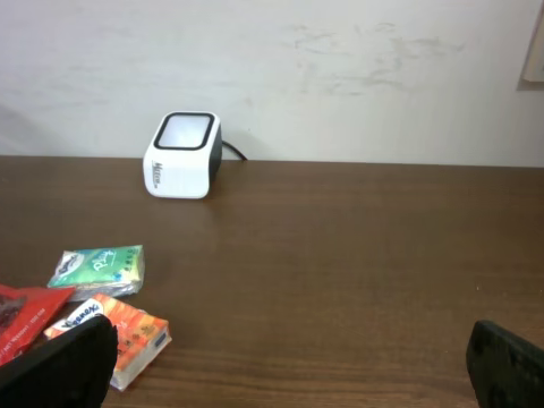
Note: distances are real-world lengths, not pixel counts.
As the crow flies, the point at column 374, row 88 to the point at column 52, row 79 is 0.511 m.
In camera coordinates, the point at column 92, row 289 has a depth of 0.329 m.
The distance from the camera to the point at column 52, row 79 comes out to 0.600 m.
The picture puts the point at column 9, row 103 at a depth of 0.628 m.
Measured in 3D, the distance from the point at column 68, row 312 to the point at column 9, row 103 is 0.472 m.
The 3D distance between the point at column 92, row 289 and the point at column 373, row 96 comes to 0.466 m.
The z-distance from the camera to the point at column 374, row 88 is 0.563 m.
